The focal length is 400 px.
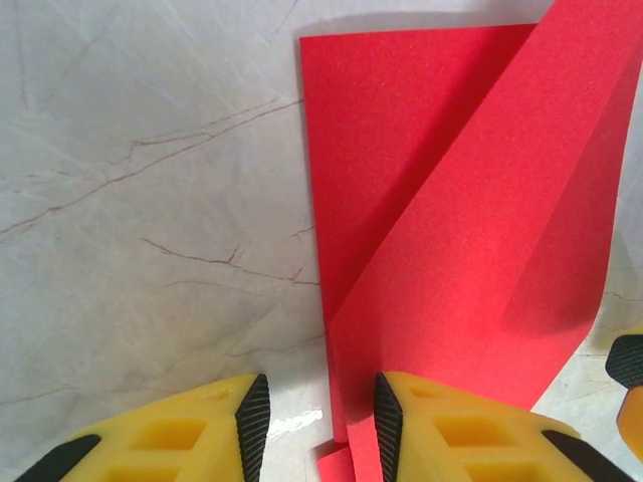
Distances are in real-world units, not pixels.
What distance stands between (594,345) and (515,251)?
2.61 inches

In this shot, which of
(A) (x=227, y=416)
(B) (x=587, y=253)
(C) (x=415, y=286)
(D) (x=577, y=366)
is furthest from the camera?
(D) (x=577, y=366)

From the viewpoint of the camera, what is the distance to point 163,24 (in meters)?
0.06

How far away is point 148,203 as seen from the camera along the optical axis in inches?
2.75

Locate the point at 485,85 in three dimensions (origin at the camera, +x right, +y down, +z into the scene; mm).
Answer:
(36, -33, 84)

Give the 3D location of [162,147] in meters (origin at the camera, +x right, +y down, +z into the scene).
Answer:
(-0.026, -0.016, 0.068)

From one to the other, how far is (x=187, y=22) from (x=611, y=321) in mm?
159

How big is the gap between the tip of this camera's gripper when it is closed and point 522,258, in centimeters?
6.5

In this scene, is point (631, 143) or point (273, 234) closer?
point (273, 234)

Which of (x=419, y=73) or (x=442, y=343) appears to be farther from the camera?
(x=442, y=343)

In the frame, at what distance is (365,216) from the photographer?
84 millimetres

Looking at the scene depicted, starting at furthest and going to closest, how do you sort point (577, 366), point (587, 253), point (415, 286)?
point (577, 366) > point (587, 253) > point (415, 286)

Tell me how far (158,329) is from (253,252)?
2.4 centimetres

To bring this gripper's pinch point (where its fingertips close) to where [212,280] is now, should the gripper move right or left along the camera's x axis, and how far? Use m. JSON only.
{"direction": "left", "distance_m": 0.021}

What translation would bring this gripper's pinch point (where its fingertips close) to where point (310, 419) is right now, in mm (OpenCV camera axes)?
(-2, 10, 8)

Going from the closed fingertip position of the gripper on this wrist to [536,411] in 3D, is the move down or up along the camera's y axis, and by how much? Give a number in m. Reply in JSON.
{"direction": "down", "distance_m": 0.025}

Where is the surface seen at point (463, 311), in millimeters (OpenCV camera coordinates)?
(39, 18, 103)

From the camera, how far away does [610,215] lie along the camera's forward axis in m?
0.12

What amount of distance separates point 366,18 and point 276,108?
24 mm

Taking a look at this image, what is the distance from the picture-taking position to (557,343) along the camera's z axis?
0.13 metres

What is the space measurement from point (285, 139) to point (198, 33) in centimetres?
2.3

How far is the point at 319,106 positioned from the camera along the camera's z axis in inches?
2.91

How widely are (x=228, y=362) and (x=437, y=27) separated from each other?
0.270ft

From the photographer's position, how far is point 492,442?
0.213 ft

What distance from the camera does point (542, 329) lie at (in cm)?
12.1

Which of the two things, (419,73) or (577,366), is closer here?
(419,73)

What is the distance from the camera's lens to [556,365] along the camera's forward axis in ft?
0.43
